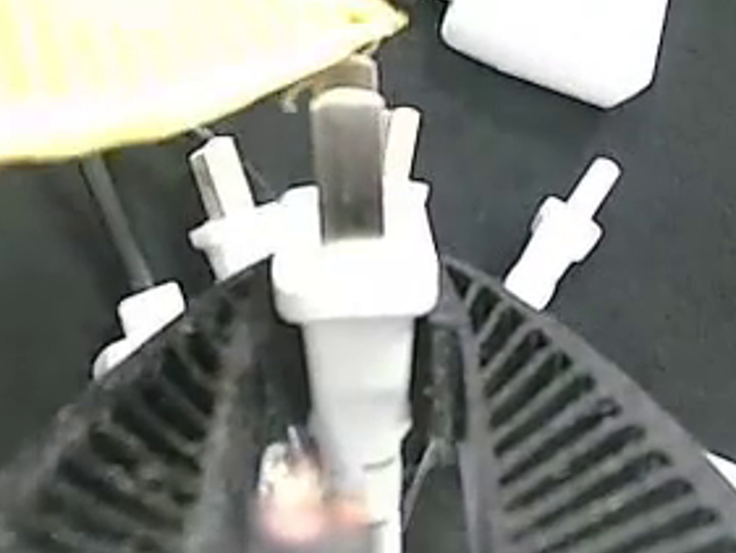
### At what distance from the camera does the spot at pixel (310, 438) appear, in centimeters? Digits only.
12.5

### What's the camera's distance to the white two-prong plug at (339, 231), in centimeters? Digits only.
11.8

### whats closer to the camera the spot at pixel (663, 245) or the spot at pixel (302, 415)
spot at pixel (302, 415)

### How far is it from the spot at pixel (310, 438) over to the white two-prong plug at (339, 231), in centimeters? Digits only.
2.2

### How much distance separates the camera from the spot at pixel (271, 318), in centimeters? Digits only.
12.1

